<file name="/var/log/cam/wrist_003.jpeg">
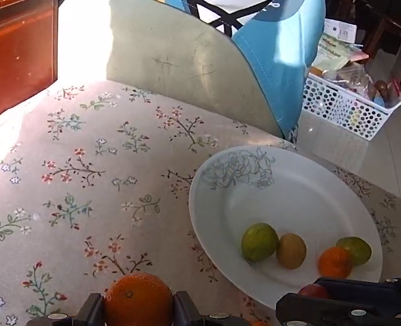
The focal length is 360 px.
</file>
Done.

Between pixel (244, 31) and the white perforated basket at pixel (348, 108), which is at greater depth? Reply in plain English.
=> Probably the white perforated basket at pixel (348, 108).
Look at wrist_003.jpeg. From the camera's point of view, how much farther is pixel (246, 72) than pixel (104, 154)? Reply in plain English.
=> 6 cm farther.
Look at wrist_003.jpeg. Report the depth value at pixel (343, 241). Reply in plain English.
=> 31 cm or so.
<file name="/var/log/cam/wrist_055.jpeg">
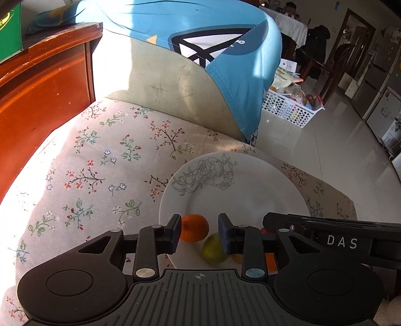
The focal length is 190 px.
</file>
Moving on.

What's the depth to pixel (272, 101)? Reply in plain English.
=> 104 cm.
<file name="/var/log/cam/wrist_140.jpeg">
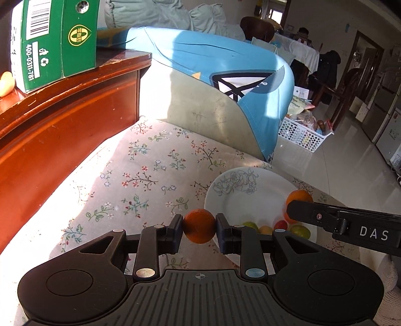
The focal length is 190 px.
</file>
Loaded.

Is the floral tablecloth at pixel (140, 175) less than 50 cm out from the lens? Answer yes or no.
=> Yes.
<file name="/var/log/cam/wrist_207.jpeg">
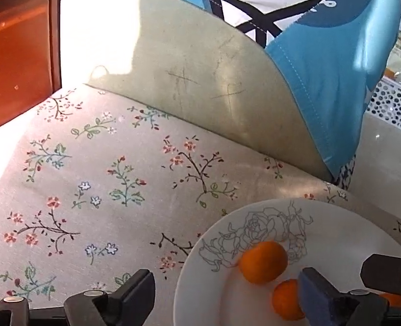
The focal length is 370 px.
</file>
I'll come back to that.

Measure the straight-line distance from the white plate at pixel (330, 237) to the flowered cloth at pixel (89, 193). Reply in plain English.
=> It comes to 20 cm.
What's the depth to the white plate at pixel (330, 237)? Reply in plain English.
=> About 28 cm.
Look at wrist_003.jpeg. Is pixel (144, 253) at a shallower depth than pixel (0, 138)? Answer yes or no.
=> Yes.
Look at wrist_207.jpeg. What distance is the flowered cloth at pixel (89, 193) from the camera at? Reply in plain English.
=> Around 29 cm.
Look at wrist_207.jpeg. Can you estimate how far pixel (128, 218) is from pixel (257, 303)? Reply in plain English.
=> Straight line: 12 cm.
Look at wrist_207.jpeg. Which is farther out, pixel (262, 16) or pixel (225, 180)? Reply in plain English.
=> The more distant is pixel (225, 180).
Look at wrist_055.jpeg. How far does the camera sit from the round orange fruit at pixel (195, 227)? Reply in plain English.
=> It's roughly 14 cm from the lens.
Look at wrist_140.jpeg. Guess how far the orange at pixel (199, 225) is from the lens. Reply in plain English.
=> The depth is 14 cm.
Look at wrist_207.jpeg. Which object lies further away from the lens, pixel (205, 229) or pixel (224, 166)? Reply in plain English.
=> Pixel (224, 166), by depth.
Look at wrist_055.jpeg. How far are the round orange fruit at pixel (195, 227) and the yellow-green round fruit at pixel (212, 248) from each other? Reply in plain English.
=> Estimated: 5 cm.
